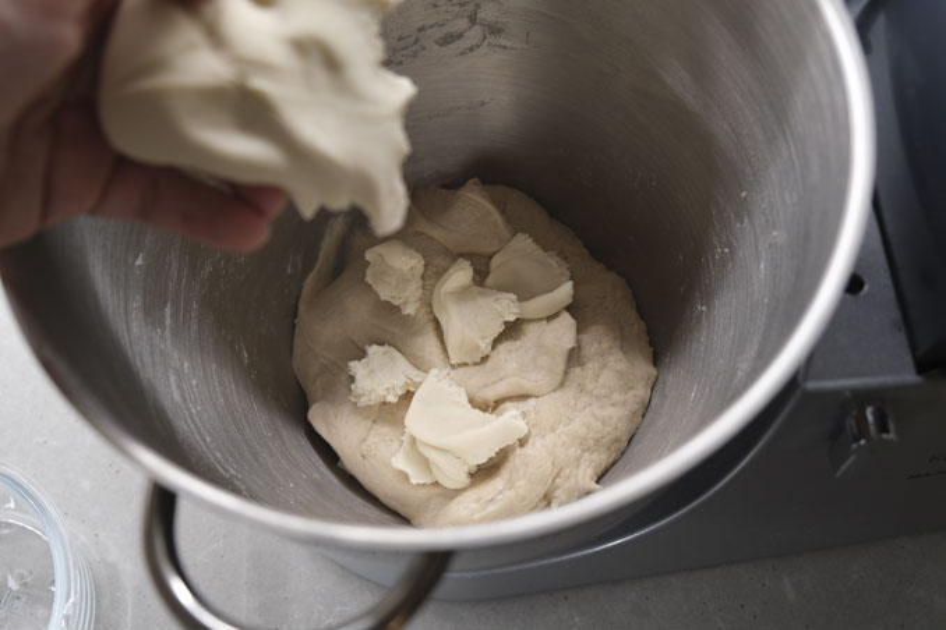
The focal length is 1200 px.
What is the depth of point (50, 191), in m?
0.369
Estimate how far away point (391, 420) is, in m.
0.485
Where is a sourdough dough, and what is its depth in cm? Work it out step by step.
Position in the image: (550, 416)
Edge pixels: (299, 324), (645, 404)
Span in pixels = √((645 - 299)² + (404 - 324)²) = 355 px
Real span ≈ 14.5 cm
Distance = focal length · real span / span in pixels = 1200 · 14.5 / 355 = 49.0 cm
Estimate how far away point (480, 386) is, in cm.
49.1
